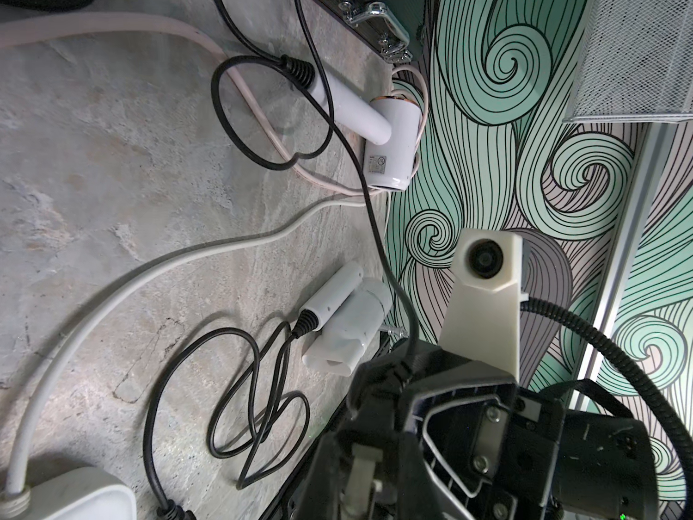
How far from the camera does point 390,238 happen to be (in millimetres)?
688

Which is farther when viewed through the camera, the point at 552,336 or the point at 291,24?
the point at 552,336

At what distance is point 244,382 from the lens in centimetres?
30.7

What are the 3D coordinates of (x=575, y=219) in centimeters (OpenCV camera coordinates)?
(40.6, -6.7, 52.2)

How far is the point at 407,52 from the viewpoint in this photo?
0.423 metres

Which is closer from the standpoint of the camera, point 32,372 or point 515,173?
point 32,372

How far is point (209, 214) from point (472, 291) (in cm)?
19.8

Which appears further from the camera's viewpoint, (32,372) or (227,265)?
(227,265)

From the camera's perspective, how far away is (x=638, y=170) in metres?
0.437

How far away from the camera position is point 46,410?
173 mm

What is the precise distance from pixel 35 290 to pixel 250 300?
0.495 ft

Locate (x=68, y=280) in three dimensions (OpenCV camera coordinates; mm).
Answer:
(-146, 10, 175)

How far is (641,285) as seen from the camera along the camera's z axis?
491 millimetres

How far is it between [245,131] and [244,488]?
1.081ft

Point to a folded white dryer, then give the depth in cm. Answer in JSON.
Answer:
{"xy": [348, 323], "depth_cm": 40.1}

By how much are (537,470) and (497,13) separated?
62.6cm

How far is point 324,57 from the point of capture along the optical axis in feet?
1.146

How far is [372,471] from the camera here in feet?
0.289
